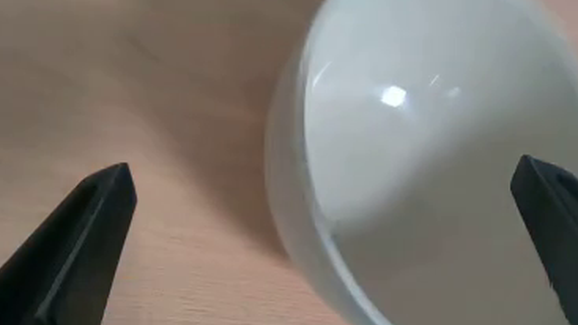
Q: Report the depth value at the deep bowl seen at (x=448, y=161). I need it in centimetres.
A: It's about 23.0 centimetres away.
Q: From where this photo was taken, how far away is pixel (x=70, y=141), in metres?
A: I'd estimate 0.181 metres.
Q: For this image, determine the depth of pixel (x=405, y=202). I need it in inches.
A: Close to 9.0 inches.
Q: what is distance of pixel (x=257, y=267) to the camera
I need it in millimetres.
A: I'd estimate 202 millimetres.
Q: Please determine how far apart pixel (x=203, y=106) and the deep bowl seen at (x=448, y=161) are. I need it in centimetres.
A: Best guess: 11.0 centimetres.
